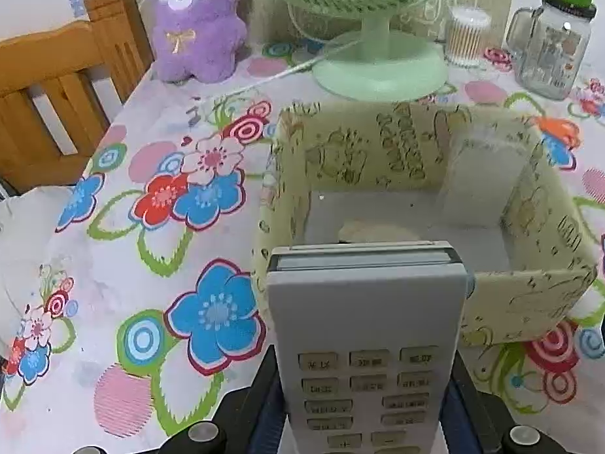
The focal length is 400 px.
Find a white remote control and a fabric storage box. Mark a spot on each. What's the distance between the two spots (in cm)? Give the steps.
White remote control: pixel (367, 319), depth ≈ 8.8 cm
Fabric storage box: pixel (353, 144), depth ≈ 30.7 cm
Difference across the image ≈ 9.9 cm
Depth difference = 30.7 − 8.8 = 21.9 cm
Distance = √(difference across the image² + depth difference²) = √(9.9² + 21.9²) = 24.0 cm
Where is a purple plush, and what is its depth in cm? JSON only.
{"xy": [197, 35], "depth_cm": 42.4}
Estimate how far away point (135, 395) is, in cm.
25.5
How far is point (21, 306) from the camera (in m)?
0.360
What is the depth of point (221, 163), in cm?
39.0
